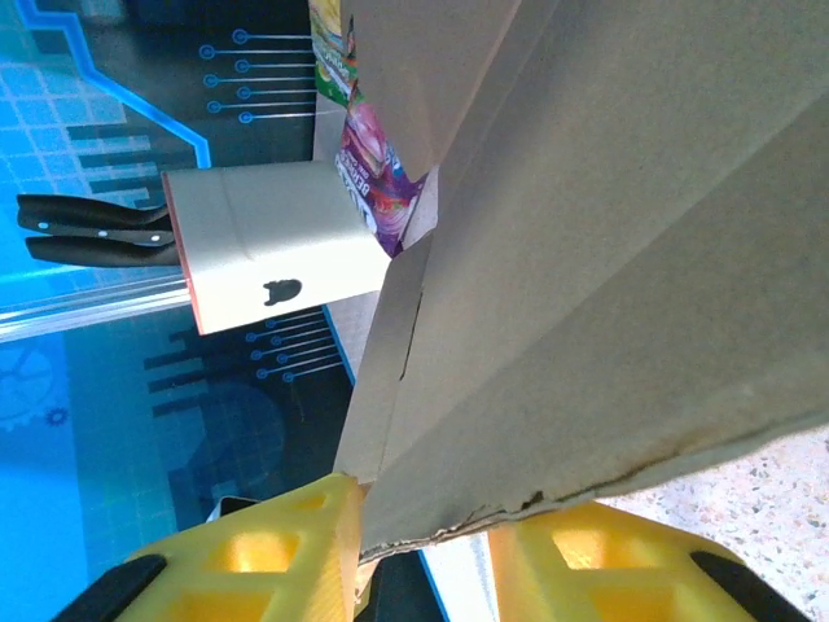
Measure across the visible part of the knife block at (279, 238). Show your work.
Physical size ~ 15.0 cm
Edges: (261, 164), (297, 309)
Size in pixels = sqrt((297 - 261)**2 + (309 - 164)**2) = 149 px
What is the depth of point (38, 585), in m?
0.627
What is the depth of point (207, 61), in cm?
59.9
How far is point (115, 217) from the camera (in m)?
0.462
